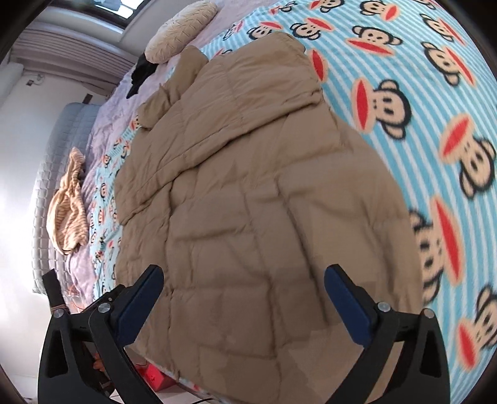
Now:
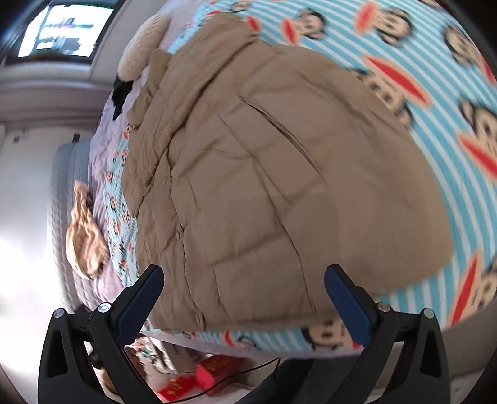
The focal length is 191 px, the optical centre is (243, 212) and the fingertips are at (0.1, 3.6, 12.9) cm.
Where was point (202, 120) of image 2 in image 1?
[220, 182]
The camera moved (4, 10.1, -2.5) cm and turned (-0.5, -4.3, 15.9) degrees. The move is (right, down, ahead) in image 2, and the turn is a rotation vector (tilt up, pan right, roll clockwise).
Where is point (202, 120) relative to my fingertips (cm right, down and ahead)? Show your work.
Same point in image 1: (220, 182)
Lens distortion: too large to triangulate
Estimated depth ~ 24.4 cm
Right of the camera ~ -5.9 cm
Down from the camera ~ -13.0 cm
From the fingertips = (right, down, depth) - fingertips = (-5.9, -13.0, 24.4) - (0.1, 3.6, 12.9) = (-6.0, -16.6, 11.5) cm
Between the fingers? no
